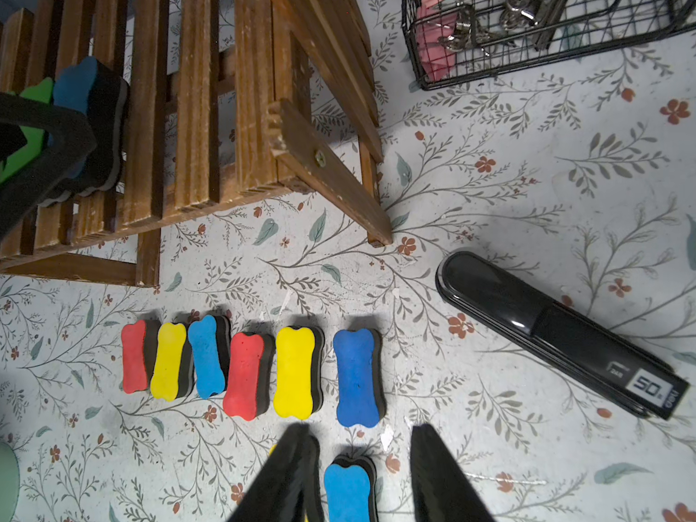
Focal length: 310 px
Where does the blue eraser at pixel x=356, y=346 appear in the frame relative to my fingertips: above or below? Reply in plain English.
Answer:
In the frame, the blue eraser at pixel x=356, y=346 is above the fingertips.
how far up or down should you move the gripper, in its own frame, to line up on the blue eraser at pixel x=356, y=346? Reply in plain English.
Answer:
In the gripper's frame, the vertical correction needed to align with the blue eraser at pixel x=356, y=346 is 8.0 cm down.
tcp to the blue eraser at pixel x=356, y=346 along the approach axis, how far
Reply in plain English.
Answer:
Around 13.4 cm to go.
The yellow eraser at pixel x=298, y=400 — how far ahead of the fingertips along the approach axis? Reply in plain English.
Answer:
Looks like 12.4 cm.
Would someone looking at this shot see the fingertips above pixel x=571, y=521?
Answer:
Yes.
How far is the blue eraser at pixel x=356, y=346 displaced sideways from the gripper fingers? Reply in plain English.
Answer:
For the blue eraser at pixel x=356, y=346: 0.6 cm left.
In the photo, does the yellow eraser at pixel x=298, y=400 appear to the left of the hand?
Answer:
yes
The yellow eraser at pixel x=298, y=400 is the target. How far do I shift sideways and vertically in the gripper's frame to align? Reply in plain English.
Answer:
The sideways and vertical offset from the gripper's axis to the yellow eraser at pixel x=298, y=400 is 5.6 cm left and 12.6 cm down.
